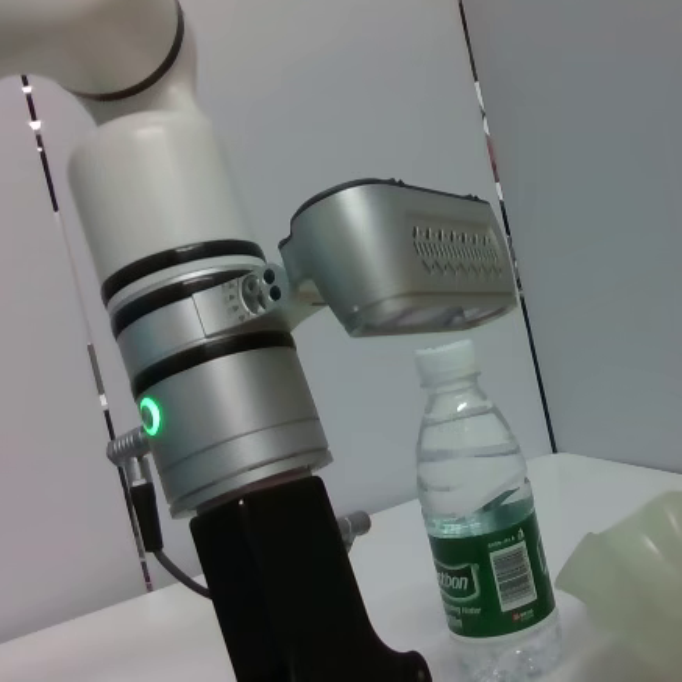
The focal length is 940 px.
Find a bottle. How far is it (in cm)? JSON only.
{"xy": [478, 503], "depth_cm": 48.9}
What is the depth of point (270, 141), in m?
0.870
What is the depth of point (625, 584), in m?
0.508
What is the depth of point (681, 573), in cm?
52.8
